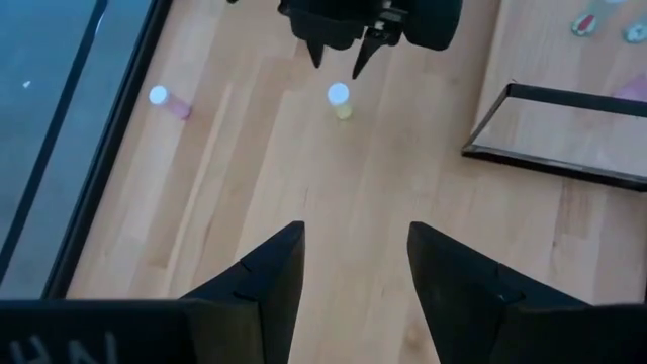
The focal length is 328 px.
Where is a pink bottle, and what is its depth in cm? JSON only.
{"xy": [168, 101], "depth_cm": 45.1}
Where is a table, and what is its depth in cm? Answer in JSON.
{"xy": [333, 212], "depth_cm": 43.0}
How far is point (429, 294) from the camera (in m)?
0.090
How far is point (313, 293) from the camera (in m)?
0.414
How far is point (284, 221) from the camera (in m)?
0.440
